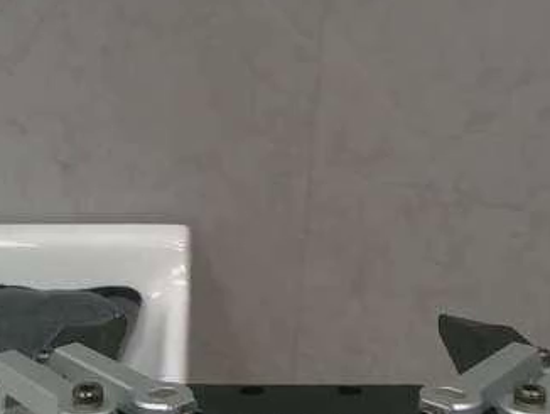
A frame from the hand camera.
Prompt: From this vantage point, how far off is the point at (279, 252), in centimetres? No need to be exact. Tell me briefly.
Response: In this image, the depth of the point at (279, 252) is roughly 43 centimetres.

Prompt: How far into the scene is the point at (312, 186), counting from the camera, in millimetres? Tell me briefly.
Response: The point at (312, 186) lies at roughly 410 millimetres from the camera.

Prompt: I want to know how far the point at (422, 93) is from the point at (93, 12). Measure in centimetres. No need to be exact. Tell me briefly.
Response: The real-world distance between the point at (422, 93) and the point at (93, 12) is approximately 19 centimetres.

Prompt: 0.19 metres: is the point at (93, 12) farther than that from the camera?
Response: yes

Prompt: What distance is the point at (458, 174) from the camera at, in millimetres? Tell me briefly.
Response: The distance between the lens and the point at (458, 174) is 415 millimetres.

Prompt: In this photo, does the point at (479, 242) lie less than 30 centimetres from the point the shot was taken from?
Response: no

